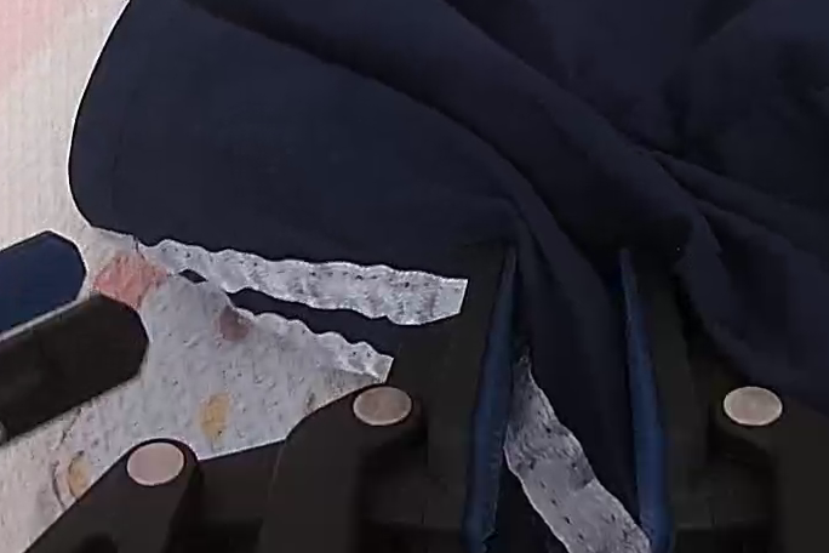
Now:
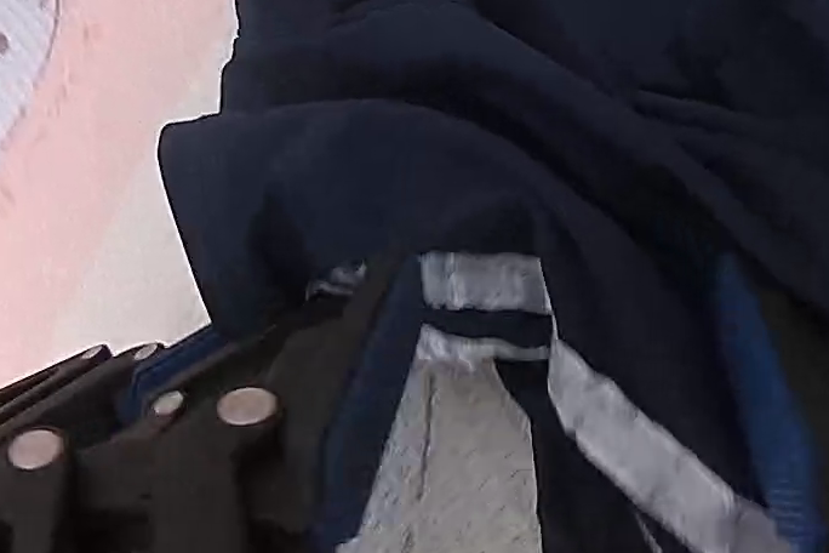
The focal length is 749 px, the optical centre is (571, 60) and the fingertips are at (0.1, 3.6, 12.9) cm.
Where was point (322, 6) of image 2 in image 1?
out of view
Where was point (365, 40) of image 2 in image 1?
out of view
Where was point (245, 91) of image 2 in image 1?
[161, 18]
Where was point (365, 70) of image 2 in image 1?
[314, 31]
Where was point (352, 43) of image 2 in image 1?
out of view
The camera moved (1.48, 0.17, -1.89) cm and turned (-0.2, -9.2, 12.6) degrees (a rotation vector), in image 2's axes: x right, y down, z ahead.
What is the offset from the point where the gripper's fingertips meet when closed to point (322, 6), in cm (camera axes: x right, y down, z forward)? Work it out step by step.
Same point in image 1: out of view, so can't triangulate
Estimated depth ≈ 16.7 cm
Right of the camera ≈ -5.8 cm
Down from the camera ≈ -1.3 cm
From the fingertips = (right, down, depth) − fingertips = (-5.8, -1.3, 16.7) − (0.1, 3.6, 12.9) = (-5.9, -4.9, 3.8) cm
Is that point where the fingertips would close? no
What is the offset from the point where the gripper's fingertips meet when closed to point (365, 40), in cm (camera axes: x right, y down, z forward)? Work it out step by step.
Same point in image 1: out of view, so can't triangulate
Estimated depth ≈ 14.2 cm
Right of the camera = (x − centre x) × depth ÷ focal length = (365 − 571) × 14.2 ÷ 749 = -3.9 cm
Down from the camera = (y − centre y) × depth ÷ focal length = (40 − 60) × 14.2 ÷ 749 = -0.4 cm
From the fingertips = (right, down, depth) − fingertips = (-3.9, -0.4, 14.2) − (0.1, 3.6, 12.9) = (-4.0, -4.0, 1.3) cm
Is that point where the fingertips would close? no
